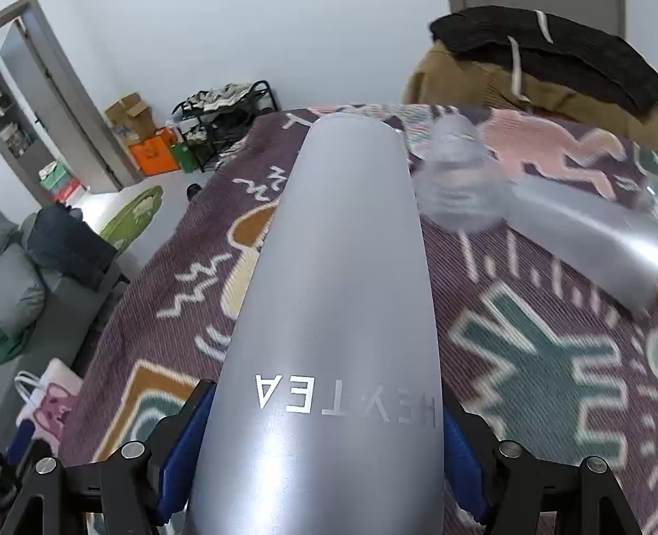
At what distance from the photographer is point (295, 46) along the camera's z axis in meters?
1.446

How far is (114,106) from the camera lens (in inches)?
75.44

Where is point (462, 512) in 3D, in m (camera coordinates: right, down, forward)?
(0.085, 0.150, 0.150)

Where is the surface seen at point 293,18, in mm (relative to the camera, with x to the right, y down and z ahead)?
(-165, -1276, 1312)

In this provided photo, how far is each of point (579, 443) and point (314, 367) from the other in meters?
0.215

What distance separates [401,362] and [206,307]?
0.264 m

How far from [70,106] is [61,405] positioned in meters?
2.228

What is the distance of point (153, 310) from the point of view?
304 mm

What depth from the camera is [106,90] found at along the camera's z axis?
1869 mm

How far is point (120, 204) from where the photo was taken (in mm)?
2272

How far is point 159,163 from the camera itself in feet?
7.399

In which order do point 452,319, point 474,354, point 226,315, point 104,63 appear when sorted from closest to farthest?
point 474,354 < point 452,319 < point 226,315 < point 104,63

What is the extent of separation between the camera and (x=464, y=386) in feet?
0.674

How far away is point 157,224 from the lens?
1864mm

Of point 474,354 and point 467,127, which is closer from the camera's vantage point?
point 474,354

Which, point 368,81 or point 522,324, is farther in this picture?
point 368,81

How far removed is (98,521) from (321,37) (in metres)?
1.861

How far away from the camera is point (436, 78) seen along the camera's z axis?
531mm

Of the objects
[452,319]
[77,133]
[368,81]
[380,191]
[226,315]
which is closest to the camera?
[380,191]

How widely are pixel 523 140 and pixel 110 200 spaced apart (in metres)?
3.034

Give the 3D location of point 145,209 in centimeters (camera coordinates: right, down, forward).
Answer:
(-128.3, -43.6, 204.2)

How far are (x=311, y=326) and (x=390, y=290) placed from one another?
2.6 centimetres

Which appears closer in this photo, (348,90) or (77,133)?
(348,90)
